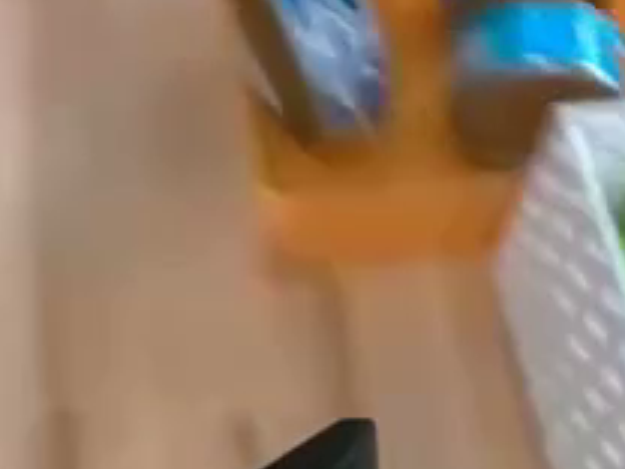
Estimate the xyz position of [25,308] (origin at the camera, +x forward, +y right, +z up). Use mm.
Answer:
(423, -111, -30)

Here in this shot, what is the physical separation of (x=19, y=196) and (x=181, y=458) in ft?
0.444

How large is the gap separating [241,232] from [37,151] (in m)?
0.094

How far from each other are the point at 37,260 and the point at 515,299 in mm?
198

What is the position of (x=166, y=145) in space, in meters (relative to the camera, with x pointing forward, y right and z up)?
(0.463, -0.062, 0.039)

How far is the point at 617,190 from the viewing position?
38.1 centimetres

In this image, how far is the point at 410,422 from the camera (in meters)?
0.403

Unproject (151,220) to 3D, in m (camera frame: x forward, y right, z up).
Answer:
(0.445, -0.066, 0.005)

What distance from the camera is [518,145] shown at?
1.383ft

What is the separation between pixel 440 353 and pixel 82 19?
9.12 inches

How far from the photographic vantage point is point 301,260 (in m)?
0.435

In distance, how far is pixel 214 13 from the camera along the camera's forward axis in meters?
0.503

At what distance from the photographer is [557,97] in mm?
400

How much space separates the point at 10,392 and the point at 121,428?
4.4 cm

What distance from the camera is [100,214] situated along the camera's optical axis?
0.445 m

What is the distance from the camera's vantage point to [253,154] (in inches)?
17.52

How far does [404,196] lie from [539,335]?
7.8 centimetres

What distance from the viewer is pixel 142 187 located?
0.452m
